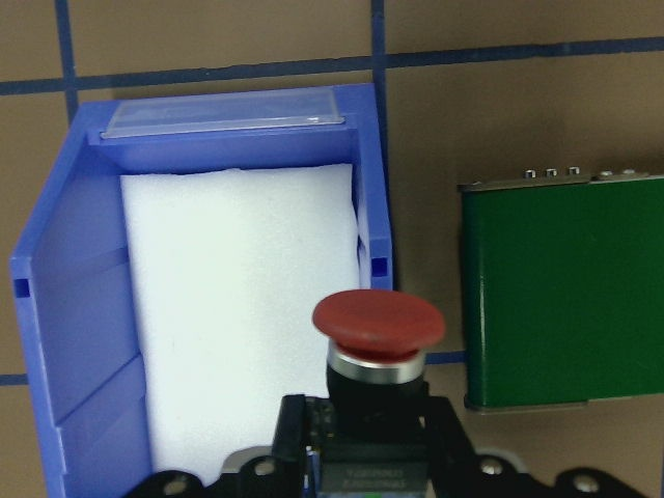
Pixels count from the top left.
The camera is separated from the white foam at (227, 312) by 37 cm.
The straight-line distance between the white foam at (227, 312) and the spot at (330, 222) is 10 cm.
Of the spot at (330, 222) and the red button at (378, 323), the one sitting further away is the spot at (330, 222).
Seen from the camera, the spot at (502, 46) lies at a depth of 36 cm.
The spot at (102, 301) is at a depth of 32 cm.
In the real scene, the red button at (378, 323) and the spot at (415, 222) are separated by 26 cm, point to point.
